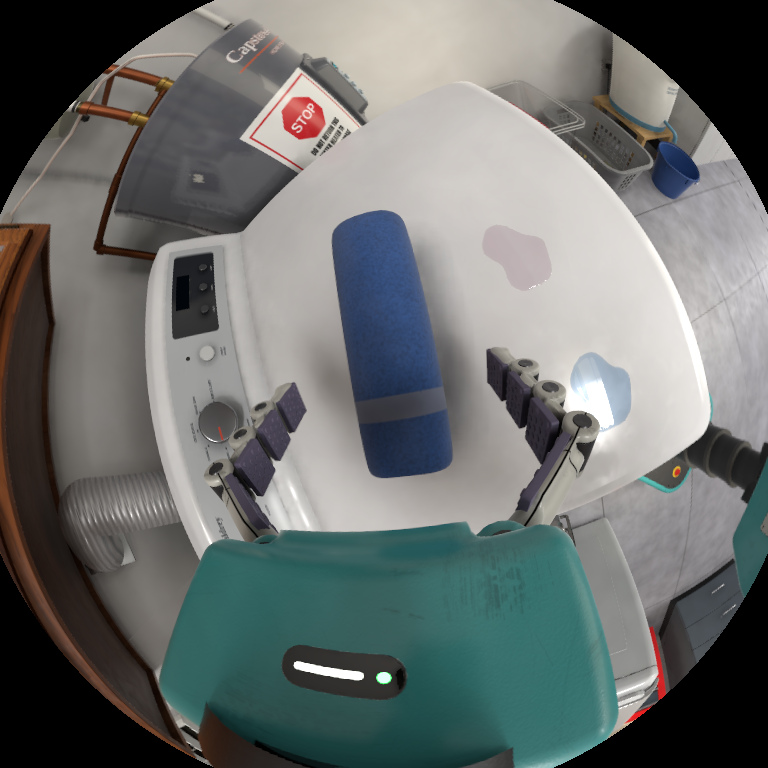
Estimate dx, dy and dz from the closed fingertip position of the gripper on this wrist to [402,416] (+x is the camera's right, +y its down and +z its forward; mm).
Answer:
(10, 26, 41)

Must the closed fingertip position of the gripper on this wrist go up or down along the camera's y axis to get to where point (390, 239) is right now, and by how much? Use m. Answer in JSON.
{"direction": "up", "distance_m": 0.125}

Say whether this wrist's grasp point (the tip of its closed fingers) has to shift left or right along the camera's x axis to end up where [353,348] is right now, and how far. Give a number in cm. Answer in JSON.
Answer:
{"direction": "left", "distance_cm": 2.9}

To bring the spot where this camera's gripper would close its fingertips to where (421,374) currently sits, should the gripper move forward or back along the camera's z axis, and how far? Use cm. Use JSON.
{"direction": "forward", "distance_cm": 4.3}

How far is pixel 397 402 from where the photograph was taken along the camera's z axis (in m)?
0.192

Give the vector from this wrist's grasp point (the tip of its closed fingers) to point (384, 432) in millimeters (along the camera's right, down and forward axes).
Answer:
(-4, 39, 45)

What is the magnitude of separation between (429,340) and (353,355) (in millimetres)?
64

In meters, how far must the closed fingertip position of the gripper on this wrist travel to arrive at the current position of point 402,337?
0.056

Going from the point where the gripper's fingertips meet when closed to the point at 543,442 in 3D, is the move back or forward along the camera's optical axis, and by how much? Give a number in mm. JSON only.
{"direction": "back", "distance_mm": 70}

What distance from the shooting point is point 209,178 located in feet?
0.927

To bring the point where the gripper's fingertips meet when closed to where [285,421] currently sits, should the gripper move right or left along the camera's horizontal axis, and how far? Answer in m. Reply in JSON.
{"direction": "left", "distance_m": 0.061}

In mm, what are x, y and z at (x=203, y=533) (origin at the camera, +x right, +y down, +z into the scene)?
(-257, 213, 251)

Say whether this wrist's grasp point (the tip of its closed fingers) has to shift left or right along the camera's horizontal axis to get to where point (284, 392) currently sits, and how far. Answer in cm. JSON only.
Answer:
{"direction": "left", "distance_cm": 6.2}

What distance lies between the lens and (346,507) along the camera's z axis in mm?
318

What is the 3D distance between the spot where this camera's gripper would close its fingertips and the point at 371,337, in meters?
0.060

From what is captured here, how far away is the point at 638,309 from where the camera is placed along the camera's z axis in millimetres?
153

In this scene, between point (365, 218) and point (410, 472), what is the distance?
8.89 inches

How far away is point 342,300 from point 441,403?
0.403 ft

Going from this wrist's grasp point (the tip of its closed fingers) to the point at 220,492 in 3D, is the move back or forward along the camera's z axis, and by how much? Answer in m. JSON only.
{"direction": "back", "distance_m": 0.066}

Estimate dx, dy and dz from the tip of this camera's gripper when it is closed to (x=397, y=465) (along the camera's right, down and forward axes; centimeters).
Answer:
(0.7, 6.6, 4.3)
